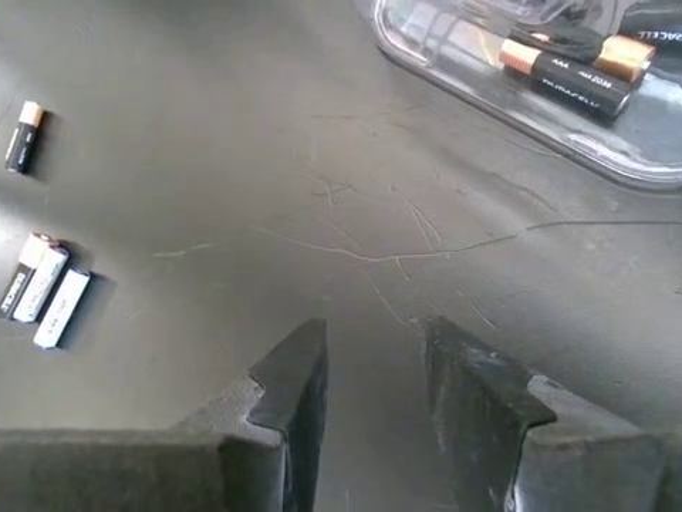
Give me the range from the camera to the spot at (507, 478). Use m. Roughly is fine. About 0.07 m.
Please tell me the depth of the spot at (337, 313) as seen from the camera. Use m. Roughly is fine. 0.18 m, roughly.
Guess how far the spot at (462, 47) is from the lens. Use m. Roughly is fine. I'd estimate 0.18 m.
